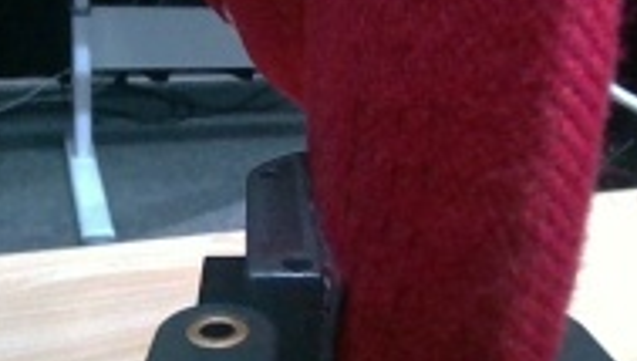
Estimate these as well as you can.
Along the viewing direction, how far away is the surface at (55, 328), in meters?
0.412
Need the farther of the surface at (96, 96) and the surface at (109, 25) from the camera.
surface at (96, 96)
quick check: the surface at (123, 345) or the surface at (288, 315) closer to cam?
surface at (288, 315)
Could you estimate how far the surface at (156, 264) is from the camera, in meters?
0.482
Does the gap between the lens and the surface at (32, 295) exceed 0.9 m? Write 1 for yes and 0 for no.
0
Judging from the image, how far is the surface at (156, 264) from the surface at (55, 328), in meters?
0.088
